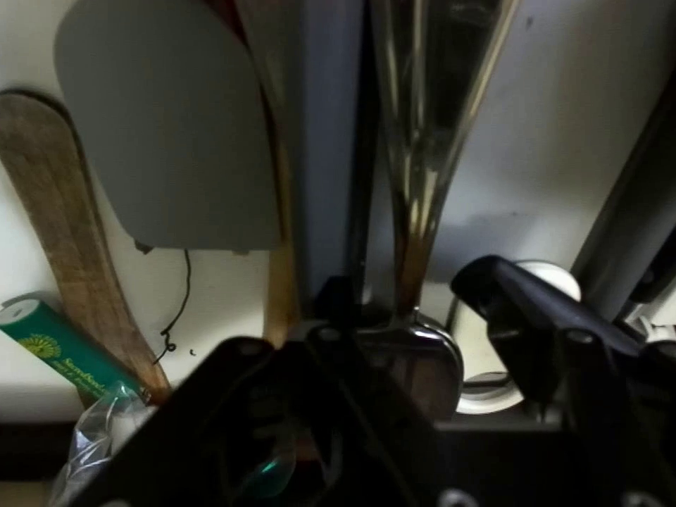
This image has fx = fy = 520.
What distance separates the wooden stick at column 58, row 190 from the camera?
around 0.175 m

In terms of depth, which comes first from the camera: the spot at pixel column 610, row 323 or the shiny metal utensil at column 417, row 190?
the shiny metal utensil at column 417, row 190

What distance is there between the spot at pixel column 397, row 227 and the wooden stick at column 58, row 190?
around 0.116 m

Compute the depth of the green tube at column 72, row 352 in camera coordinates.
around 0.223 m

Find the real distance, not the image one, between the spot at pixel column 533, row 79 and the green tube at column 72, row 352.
around 0.208 m

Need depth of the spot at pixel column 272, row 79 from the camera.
around 0.129 m

